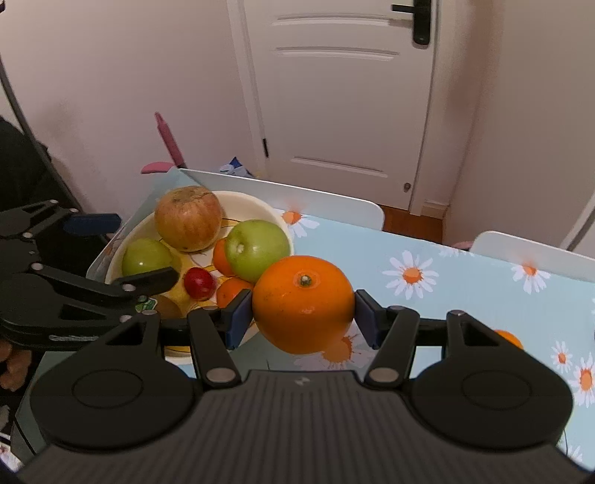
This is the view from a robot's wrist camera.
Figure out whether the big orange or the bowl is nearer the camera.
The big orange.
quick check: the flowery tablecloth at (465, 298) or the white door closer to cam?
The flowery tablecloth.
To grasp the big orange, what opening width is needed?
4.8 cm.
